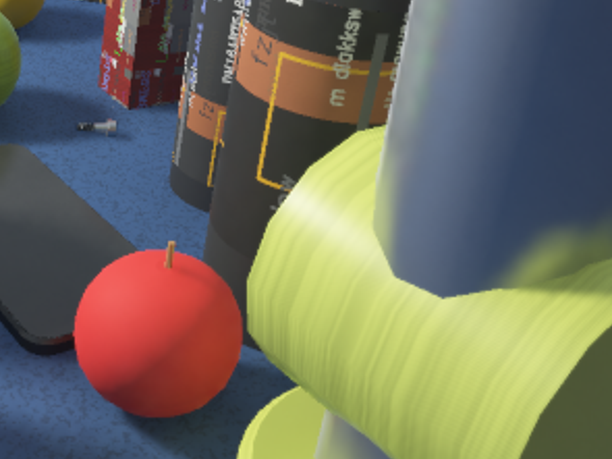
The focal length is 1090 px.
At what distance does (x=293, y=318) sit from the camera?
309mm

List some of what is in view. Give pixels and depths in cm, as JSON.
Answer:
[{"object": "phone", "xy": [13, 235], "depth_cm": 47.6}]

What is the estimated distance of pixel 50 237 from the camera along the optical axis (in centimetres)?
48.0

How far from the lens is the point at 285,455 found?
1.144ft

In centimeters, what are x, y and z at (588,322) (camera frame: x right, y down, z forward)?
(6.5, 2.1, 26.6)

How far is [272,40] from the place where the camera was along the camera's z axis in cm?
39.6

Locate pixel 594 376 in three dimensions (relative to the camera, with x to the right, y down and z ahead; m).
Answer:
(0.068, 0.034, 0.273)

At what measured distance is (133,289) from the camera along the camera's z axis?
14.87 inches

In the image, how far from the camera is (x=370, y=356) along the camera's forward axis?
0.292 m

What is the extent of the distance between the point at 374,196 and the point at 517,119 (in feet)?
0.197

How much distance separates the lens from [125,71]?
0.624m

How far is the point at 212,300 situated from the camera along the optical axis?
1.263ft
